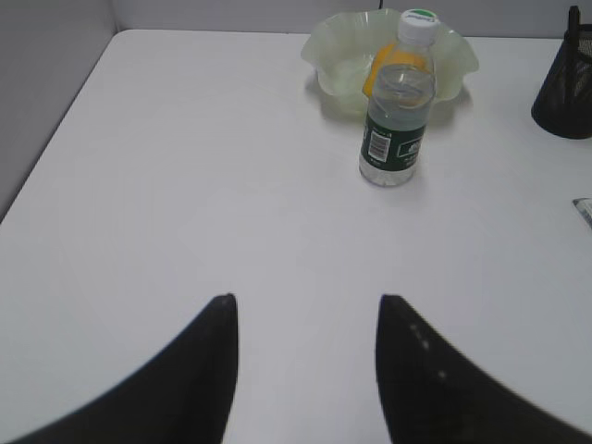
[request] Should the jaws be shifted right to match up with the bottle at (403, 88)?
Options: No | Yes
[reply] Yes
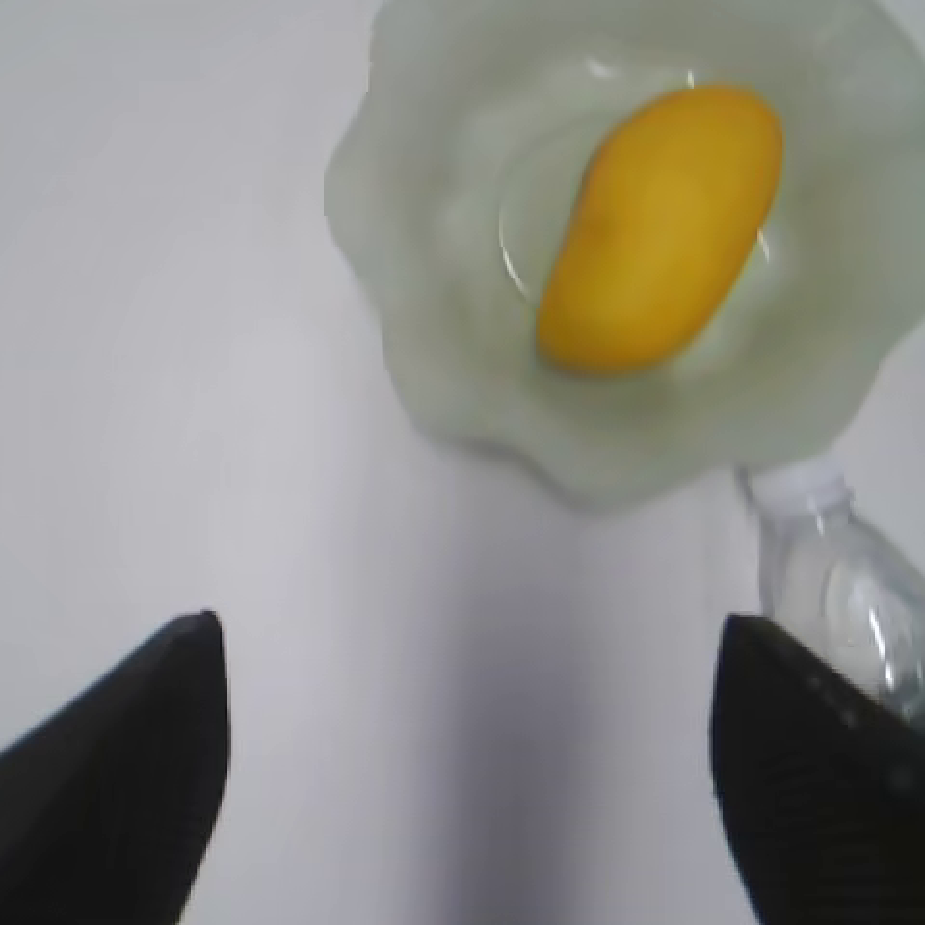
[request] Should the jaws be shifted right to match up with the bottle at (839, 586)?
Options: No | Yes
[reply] Yes
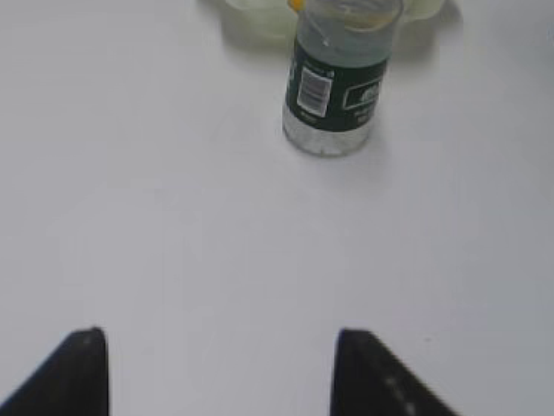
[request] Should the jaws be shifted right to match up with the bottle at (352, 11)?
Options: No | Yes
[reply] Yes
